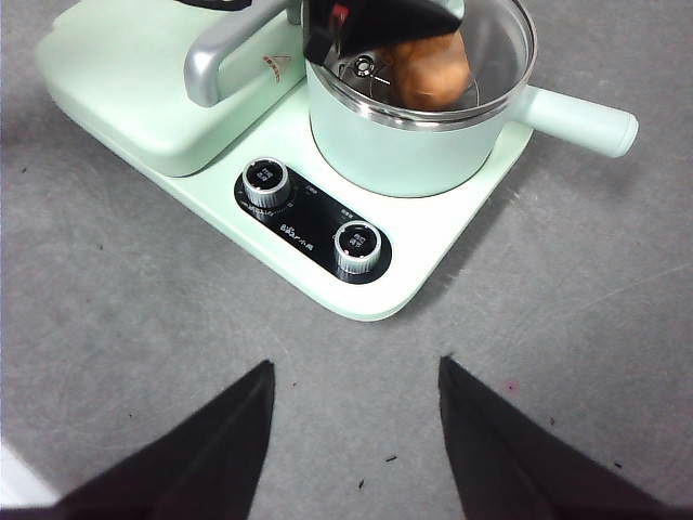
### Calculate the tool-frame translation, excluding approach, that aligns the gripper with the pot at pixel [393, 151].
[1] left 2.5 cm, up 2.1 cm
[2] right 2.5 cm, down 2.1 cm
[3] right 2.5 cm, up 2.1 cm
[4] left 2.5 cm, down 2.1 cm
[3]

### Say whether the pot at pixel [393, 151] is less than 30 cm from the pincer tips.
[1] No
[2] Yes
[2]

